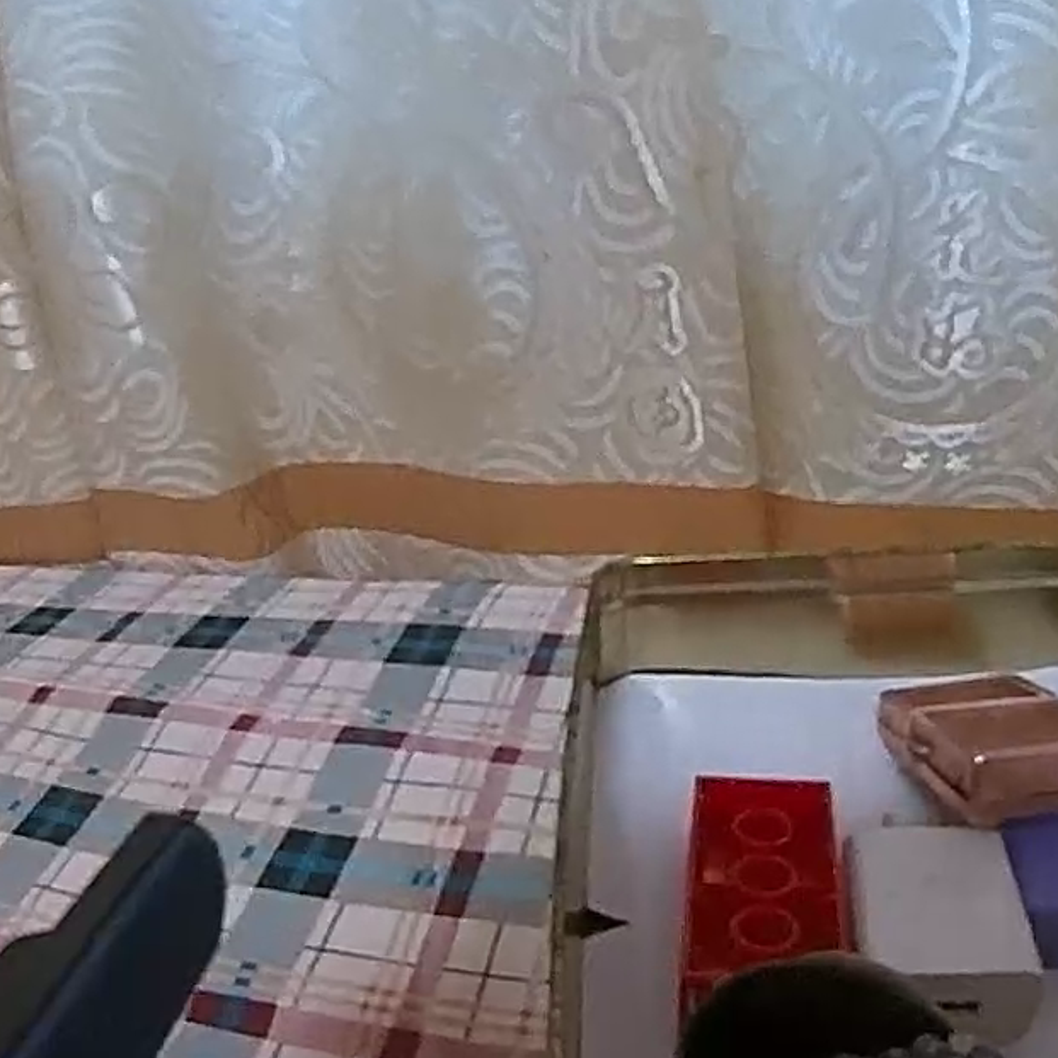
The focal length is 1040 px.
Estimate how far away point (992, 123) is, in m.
0.30
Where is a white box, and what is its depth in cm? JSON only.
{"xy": [939, 903], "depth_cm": 19.6}
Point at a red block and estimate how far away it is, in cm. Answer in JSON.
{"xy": [760, 876], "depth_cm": 20.6}
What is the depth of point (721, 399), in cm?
36.2
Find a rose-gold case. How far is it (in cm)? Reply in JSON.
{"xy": [1004, 747], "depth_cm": 21.9}
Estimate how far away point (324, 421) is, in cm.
40.2
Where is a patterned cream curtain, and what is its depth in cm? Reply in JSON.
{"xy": [510, 41], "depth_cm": 30.7}
